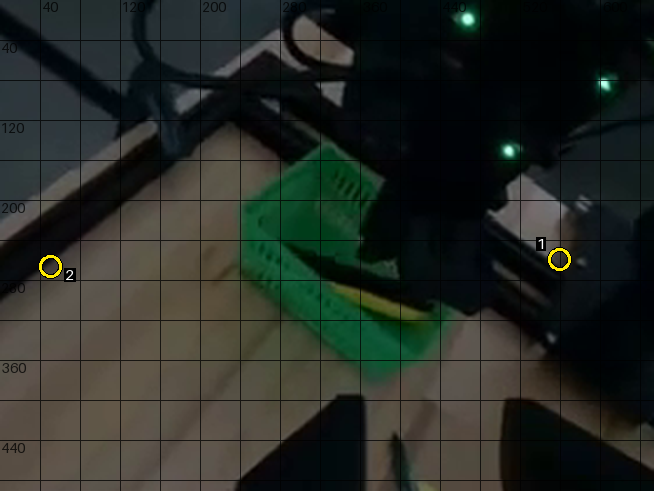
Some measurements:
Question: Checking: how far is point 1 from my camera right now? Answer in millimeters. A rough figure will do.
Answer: 676 mm

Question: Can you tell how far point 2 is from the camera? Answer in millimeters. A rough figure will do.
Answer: 476 mm

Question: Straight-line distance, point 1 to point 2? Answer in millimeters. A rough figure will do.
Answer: 431 mm

